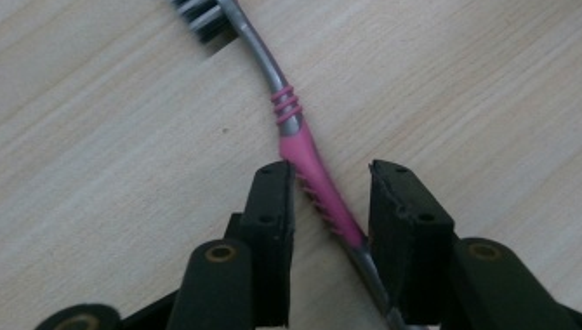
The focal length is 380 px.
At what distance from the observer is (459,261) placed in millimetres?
65

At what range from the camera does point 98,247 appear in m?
0.119

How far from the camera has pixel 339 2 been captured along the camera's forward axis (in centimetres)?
12.7

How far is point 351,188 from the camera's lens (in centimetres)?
12.1

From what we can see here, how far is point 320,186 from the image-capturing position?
0.381 feet

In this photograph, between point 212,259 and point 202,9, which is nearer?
point 212,259

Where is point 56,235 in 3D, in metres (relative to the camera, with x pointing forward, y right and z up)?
(0.120, -0.073, -0.022)

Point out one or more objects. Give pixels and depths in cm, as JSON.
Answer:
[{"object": "toothbrush", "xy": [308, 160], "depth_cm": 11.7}]

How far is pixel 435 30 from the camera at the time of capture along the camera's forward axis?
0.126 meters

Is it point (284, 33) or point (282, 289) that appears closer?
point (282, 289)

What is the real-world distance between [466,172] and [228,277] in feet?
0.297

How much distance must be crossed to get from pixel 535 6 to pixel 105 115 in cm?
15.0

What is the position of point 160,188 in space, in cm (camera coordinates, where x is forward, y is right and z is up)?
(12.1, -4.1, -0.7)

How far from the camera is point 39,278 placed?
0.119 metres

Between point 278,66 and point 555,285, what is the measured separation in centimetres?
11.4

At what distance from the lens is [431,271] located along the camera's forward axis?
0.237ft

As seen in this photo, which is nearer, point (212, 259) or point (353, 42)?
point (212, 259)

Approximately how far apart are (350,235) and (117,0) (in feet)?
0.357
